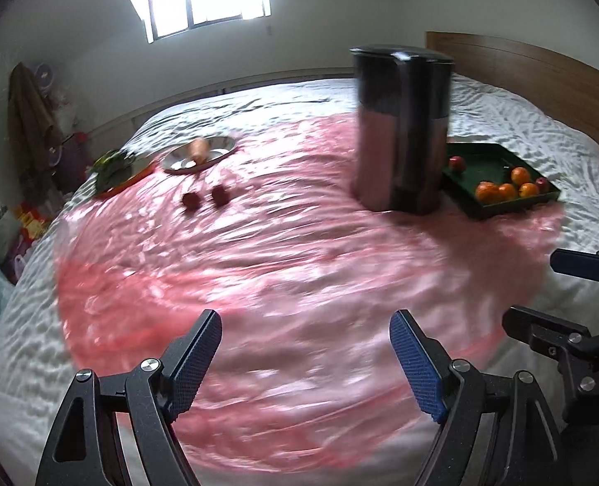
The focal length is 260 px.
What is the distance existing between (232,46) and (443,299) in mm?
2144

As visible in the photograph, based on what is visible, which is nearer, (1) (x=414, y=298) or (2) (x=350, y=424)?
(2) (x=350, y=424)

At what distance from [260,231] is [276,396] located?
7.88 inches

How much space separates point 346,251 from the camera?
263mm

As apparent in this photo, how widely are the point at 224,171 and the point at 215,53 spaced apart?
178.5 cm

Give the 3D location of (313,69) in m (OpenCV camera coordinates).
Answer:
(0.111, -1.440, 1.751)

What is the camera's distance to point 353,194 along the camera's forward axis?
397mm

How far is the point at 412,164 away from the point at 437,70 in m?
0.118

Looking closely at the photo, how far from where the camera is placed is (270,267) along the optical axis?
25.6 centimetres

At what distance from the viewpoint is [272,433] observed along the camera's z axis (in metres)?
0.127

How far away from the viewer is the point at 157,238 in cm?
32.0

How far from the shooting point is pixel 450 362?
0.070 metres

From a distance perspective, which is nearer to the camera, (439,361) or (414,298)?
(439,361)

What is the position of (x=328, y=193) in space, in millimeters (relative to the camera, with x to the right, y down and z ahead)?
(44, -74, 376)

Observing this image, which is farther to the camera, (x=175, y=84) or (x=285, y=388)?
(x=175, y=84)

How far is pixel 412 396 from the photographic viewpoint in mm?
136

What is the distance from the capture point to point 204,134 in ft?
2.188
